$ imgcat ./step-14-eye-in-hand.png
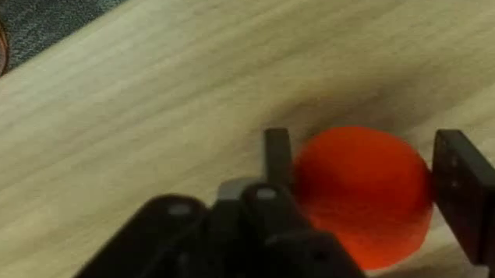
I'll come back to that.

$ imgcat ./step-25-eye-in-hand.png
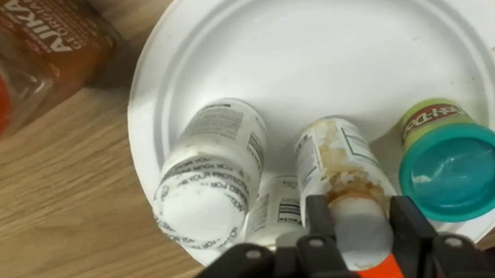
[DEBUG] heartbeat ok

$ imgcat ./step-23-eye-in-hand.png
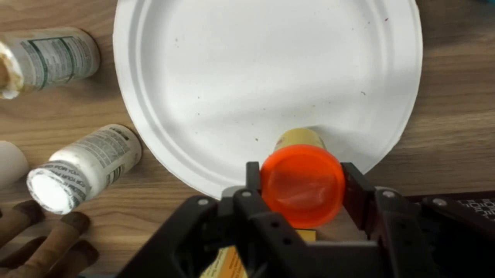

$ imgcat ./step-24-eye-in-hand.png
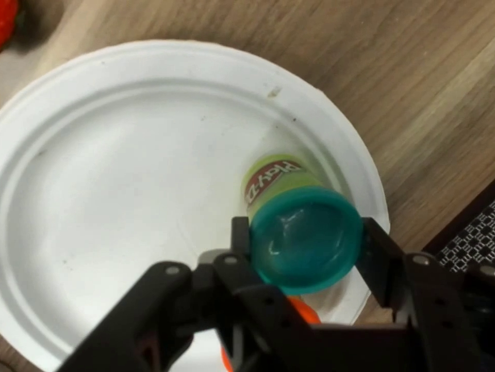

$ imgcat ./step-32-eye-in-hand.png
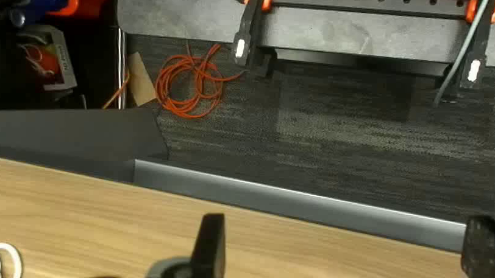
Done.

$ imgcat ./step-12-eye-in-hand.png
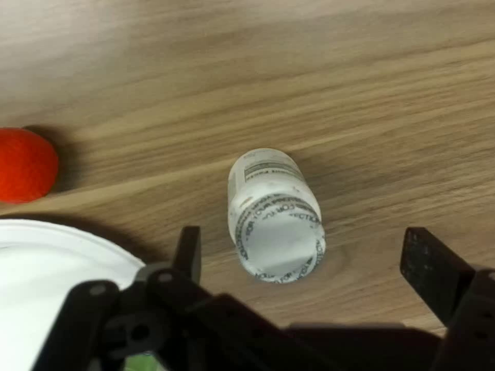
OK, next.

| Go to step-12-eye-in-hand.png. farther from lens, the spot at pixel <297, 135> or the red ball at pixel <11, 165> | The spot at pixel <297, 135> |
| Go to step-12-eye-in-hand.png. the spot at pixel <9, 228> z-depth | 22.6cm |
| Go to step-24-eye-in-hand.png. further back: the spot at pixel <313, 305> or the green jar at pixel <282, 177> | The spot at pixel <313, 305> |
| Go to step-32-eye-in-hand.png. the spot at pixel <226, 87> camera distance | 159.5cm |
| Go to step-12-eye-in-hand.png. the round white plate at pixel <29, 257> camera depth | 25.0cm |
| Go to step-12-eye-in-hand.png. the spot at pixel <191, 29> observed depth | 21.1cm |
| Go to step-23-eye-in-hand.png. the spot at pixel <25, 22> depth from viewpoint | 25.1cm |
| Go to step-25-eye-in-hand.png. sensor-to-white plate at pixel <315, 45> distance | 22.7cm |
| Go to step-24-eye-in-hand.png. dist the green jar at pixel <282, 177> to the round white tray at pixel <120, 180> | 8.5cm |
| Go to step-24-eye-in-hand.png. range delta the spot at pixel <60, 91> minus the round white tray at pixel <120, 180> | -3.6cm |
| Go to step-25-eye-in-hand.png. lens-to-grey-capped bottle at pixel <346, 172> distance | 17.9cm |
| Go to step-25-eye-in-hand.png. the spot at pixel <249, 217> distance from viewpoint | 23.9cm |
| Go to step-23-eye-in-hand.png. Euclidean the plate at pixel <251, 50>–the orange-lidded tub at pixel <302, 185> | 11.1cm |
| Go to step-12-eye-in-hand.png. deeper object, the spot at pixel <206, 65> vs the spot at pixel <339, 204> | The spot at pixel <339, 204> |
